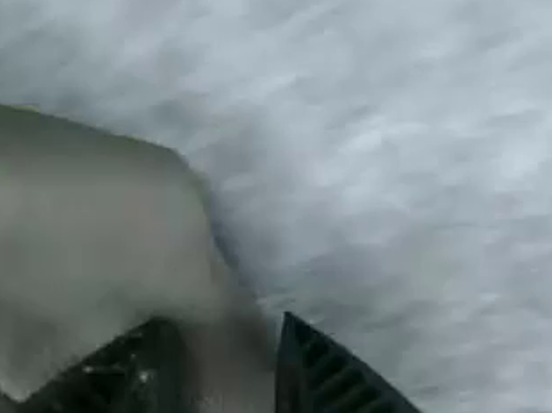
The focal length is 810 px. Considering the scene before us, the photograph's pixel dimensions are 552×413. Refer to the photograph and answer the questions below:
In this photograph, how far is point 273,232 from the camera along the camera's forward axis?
126 mm

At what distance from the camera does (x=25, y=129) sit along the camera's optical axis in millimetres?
117

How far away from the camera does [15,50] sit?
11.3 cm

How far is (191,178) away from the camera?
0.121m

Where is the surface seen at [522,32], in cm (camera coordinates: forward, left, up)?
(11.3, -3.3, 2.3)

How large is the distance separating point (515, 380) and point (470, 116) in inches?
1.90

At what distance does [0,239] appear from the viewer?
124 millimetres

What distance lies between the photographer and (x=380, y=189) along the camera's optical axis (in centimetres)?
12.3

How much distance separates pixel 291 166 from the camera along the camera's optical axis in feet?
0.397

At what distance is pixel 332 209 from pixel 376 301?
0.060 feet

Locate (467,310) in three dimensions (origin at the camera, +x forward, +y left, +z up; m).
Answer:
(0.132, -0.031, -0.017)

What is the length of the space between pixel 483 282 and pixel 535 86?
3.2 centimetres

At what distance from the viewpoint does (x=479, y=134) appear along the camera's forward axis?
11.9 centimetres

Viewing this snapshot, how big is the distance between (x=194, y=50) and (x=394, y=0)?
0.028 m

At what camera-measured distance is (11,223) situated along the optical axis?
0.123m

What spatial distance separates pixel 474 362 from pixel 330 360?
31 mm

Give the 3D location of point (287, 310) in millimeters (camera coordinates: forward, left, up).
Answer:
(131, -2, -17)

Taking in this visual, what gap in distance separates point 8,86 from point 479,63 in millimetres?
67
